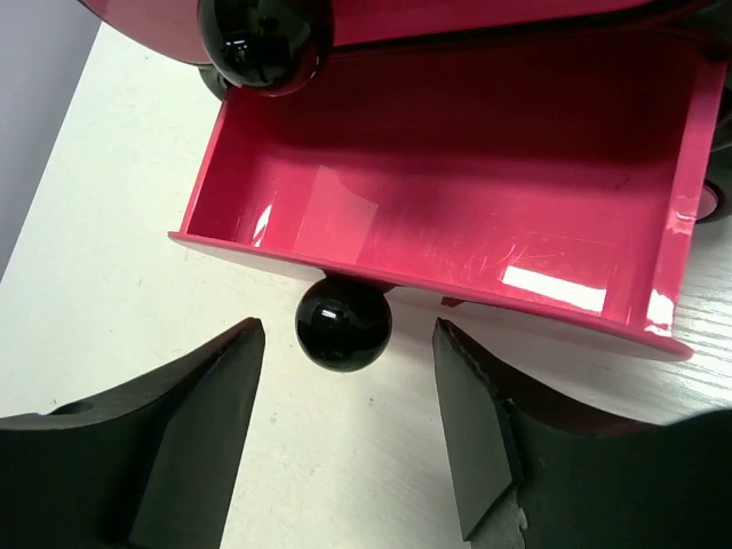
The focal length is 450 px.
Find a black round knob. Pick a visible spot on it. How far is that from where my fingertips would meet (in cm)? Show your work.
Where the fingertips would meet: pixel (347, 331), depth ≈ 14.9 cm
Black round knob: pixel (344, 315), depth ≈ 13.2 cm
Ahead = object depth - fingertip depth = 13.2 - 14.9 = -1.7 cm
Right of the fingertips ≈ 0.0 cm
Down from the fingertips ≈ -0.7 cm
Straight-line distance = sqrt(ahead^2 + right^2 + down^2) = sqrt((-1.7)^2 + 0.0^2 + (-0.7)^2) = 1.8 cm
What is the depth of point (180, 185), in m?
0.390
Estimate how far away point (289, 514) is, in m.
0.246
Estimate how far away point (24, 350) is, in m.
0.483
